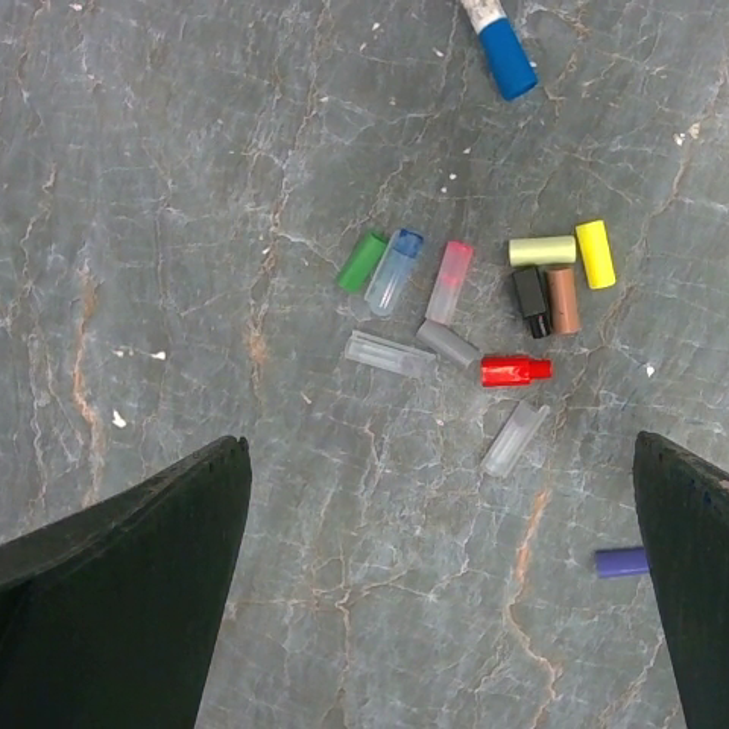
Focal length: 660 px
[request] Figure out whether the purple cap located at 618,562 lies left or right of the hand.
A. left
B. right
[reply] B
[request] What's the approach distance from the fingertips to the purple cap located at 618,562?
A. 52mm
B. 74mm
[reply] A
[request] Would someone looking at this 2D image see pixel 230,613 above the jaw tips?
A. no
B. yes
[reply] A
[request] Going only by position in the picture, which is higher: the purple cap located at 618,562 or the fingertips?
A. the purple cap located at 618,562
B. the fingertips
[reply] B
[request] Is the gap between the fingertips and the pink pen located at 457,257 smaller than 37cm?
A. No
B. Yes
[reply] B
